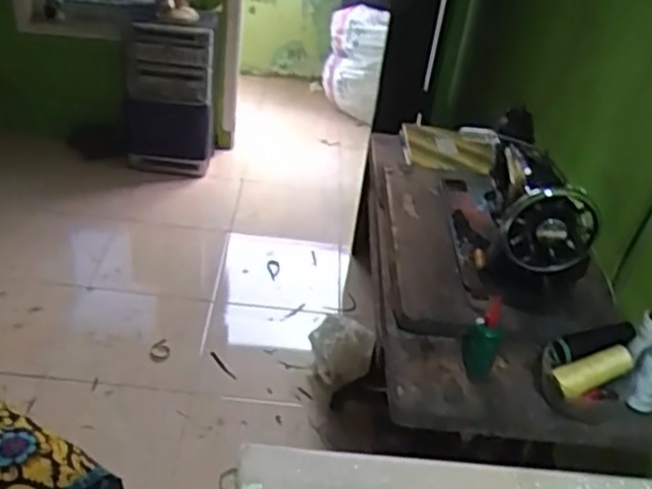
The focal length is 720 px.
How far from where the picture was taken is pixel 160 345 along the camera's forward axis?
6.555 feet

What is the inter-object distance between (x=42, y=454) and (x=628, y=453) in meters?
0.94

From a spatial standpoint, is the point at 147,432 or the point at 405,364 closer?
the point at 405,364

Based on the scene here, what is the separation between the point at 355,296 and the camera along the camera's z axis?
2317 millimetres

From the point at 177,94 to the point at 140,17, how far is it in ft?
0.91

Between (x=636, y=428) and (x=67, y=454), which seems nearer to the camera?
(x=636, y=428)

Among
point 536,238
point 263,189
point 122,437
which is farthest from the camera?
point 263,189

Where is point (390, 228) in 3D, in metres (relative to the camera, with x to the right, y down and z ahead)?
(0.114, -0.029, 1.284)

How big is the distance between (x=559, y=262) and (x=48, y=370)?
1.34 m

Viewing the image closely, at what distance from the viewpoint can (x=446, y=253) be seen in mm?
1247

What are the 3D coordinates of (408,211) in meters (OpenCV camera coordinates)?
(0.156, -0.062, 1.359)

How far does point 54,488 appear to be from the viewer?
3.846ft

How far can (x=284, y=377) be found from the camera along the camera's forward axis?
2.02m

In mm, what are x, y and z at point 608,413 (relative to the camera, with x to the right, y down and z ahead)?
(373, 224, 960)

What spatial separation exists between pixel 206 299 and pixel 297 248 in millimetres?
445

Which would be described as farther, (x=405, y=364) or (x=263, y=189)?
(x=263, y=189)

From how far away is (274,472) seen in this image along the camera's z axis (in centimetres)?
82.8

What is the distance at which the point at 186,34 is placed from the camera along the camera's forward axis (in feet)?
7.21

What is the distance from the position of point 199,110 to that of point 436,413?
1699mm

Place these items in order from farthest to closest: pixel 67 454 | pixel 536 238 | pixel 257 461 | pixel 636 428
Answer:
pixel 67 454
pixel 536 238
pixel 636 428
pixel 257 461

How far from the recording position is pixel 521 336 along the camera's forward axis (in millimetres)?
1091

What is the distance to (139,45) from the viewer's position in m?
2.28

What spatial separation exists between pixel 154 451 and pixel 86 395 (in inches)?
9.41
